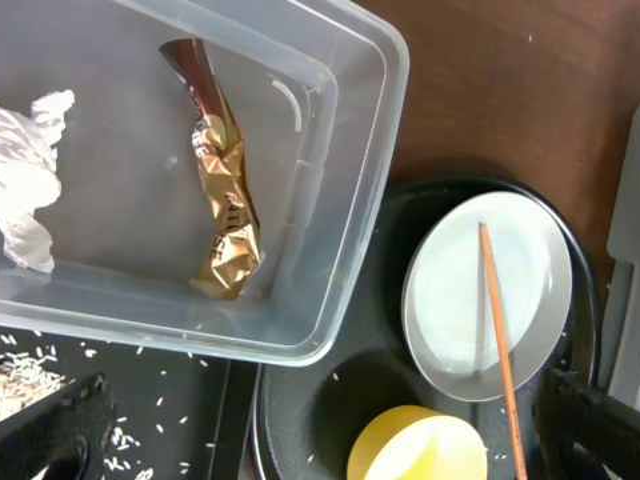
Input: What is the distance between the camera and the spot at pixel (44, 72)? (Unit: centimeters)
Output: The spot at pixel (44, 72) sits about 26 cm away.
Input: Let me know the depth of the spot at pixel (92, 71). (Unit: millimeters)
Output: 266 mm or so.
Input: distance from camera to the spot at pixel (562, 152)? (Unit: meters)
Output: I'd estimate 0.42 m.
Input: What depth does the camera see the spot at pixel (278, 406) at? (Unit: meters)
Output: Somewhere near 0.33 m.
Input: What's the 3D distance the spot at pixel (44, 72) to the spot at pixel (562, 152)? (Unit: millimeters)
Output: It comes to 437 mm.
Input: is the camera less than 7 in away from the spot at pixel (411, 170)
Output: No
